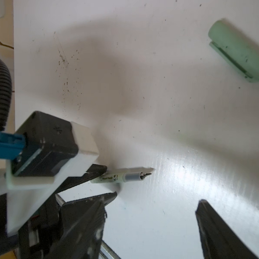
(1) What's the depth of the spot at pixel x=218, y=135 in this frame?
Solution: From the lens, the spot at pixel x=218, y=135 is about 11.9 cm away.
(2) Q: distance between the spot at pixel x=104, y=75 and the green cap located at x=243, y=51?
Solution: From the spot at pixel x=104, y=75 to the green cap located at x=243, y=51 it is 17.5 cm.
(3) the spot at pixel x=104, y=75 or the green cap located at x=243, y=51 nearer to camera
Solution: Of the two, the spot at pixel x=104, y=75 and the green cap located at x=243, y=51, the one nearest the camera is the green cap located at x=243, y=51.
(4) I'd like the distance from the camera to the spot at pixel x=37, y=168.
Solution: From the lens, the spot at pixel x=37, y=168 is about 10.4 cm away.
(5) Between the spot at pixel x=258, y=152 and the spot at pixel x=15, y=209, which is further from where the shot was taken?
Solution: Of the spot at pixel x=15, y=209 and the spot at pixel x=258, y=152, the more distant from the viewpoint is the spot at pixel x=15, y=209.
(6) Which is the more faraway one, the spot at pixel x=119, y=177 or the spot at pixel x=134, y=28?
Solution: Measured from the camera, the farther of the spot at pixel x=119, y=177 and the spot at pixel x=134, y=28 is the spot at pixel x=119, y=177.
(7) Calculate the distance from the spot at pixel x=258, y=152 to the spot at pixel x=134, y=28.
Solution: Measured in 3D, the distance from the spot at pixel x=258, y=152 to the spot at pixel x=134, y=28 is 17.7 cm.
